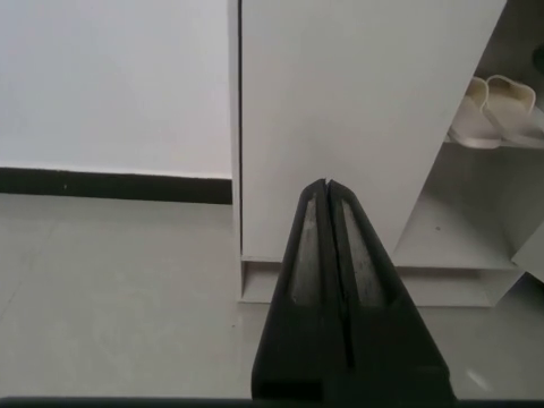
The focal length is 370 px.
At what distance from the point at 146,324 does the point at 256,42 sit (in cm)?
48.6

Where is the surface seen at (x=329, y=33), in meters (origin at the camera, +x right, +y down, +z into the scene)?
(0.050, -0.149, 0.323)

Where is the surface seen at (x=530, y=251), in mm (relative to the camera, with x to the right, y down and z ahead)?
(402, 73, 547)

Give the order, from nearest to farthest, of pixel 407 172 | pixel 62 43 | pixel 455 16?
pixel 455 16 < pixel 407 172 < pixel 62 43

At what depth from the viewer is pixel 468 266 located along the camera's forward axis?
1.895ft

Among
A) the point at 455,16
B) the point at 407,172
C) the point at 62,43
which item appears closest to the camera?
the point at 455,16

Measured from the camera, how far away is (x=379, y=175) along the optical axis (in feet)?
1.432

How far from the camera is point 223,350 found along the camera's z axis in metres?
0.591

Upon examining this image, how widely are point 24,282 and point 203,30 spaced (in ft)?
1.724

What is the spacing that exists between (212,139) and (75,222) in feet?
1.054

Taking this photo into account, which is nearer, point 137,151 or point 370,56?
point 370,56

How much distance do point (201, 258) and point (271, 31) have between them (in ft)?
1.582

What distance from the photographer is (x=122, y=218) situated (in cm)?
77.2

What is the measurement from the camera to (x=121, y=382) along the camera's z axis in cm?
55.6

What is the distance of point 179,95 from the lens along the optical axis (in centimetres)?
65.9

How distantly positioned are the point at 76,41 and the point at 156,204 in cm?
32.7

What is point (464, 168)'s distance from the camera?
734mm

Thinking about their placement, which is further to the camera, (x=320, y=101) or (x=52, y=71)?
(x=52, y=71)

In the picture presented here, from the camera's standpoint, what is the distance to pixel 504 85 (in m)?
0.532

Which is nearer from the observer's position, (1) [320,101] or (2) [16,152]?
(1) [320,101]

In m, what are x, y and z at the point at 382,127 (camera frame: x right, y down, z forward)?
(0.118, -0.082, 0.390)

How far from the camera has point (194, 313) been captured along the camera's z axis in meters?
0.634

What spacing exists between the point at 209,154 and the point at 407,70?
0.468m
